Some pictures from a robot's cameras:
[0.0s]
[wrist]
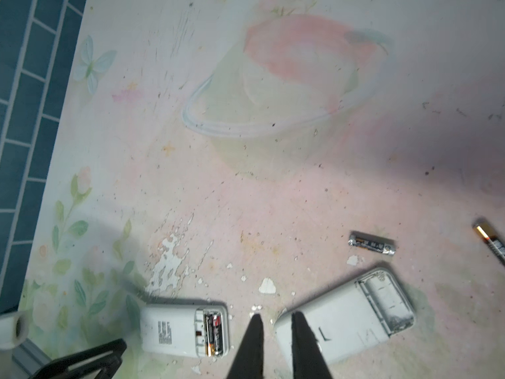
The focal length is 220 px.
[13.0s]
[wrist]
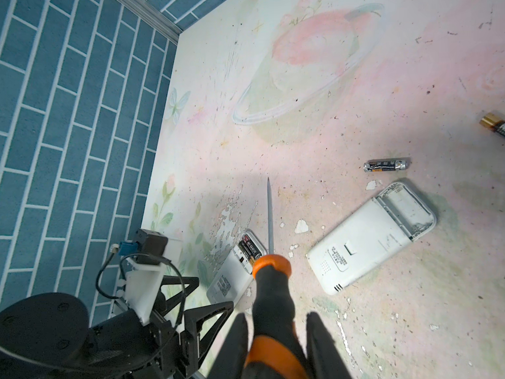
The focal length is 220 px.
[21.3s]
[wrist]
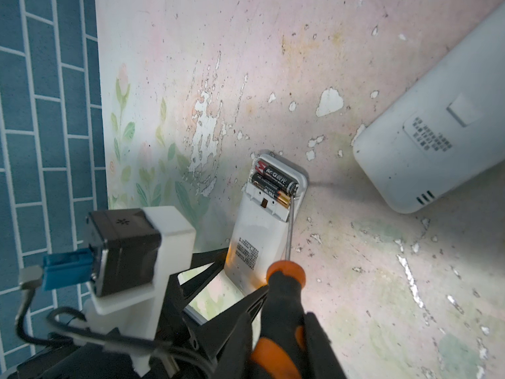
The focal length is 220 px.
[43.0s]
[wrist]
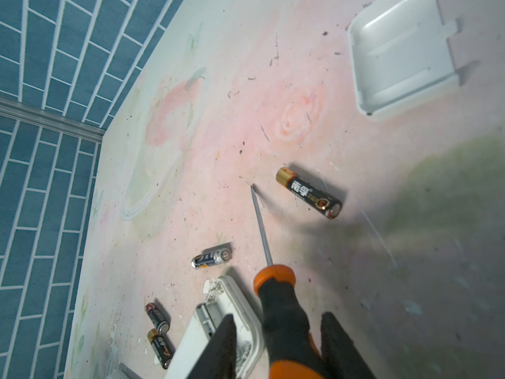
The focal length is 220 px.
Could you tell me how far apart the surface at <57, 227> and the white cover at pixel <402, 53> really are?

31.5 inches

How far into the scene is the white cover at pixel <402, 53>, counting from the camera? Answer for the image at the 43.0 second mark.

4.0 inches

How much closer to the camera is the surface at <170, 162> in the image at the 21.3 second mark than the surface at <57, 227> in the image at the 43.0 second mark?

12.4 inches

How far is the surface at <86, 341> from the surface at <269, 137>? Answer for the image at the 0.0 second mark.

16.5 inches

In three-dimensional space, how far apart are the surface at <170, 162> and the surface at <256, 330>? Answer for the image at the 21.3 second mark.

9.0 inches

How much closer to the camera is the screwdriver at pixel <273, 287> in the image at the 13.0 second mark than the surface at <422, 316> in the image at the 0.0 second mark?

3.8 inches

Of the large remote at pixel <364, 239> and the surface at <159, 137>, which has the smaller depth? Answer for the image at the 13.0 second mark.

the large remote at pixel <364, 239>

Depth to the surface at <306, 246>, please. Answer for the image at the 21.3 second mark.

7.3 inches

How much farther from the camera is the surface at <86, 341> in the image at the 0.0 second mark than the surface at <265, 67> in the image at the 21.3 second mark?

7.2 inches

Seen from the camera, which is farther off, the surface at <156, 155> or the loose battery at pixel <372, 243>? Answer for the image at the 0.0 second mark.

the surface at <156, 155>

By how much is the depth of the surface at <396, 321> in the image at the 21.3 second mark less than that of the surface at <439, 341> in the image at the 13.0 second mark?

1.5 inches

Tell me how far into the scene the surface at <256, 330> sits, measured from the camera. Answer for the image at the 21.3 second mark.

9.2 inches

